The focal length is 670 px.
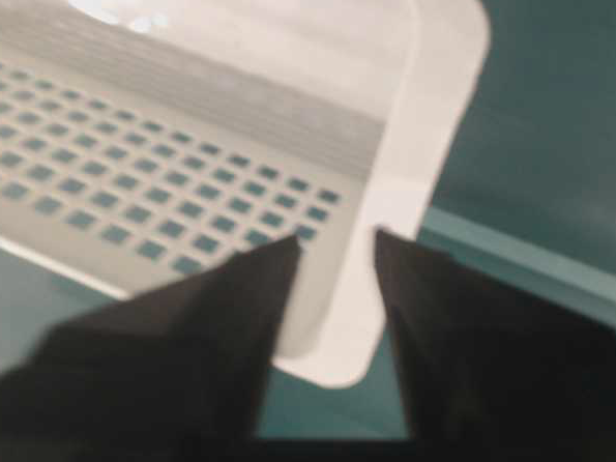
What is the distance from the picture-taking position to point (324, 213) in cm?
29.3

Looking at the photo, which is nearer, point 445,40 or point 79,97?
point 445,40

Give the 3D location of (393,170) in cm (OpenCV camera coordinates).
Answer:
(2.3, -1.6, 18.1)

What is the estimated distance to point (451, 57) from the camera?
161mm

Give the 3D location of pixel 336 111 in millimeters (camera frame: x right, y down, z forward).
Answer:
(13, -53, 301)

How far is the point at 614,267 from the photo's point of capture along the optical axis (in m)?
0.296

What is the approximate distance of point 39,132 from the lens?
293 mm

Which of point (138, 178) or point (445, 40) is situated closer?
point (445, 40)

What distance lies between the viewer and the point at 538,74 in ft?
0.882

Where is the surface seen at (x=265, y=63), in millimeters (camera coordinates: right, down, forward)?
(-19, -75, 301)

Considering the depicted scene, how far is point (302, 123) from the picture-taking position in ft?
1.013

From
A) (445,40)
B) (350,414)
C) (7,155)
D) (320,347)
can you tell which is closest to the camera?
(445,40)

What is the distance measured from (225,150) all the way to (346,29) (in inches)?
3.06

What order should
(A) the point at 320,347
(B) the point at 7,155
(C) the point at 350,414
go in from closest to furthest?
(A) the point at 320,347 → (B) the point at 7,155 → (C) the point at 350,414

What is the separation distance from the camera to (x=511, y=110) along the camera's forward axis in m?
0.280

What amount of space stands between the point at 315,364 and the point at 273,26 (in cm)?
15.2

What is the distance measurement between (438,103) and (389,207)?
0.033 m

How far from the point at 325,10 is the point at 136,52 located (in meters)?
0.097

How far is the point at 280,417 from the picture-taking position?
0.426 metres

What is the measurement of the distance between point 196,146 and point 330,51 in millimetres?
75

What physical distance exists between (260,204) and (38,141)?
99mm

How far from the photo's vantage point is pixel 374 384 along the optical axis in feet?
1.266

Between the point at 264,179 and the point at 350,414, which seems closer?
the point at 264,179
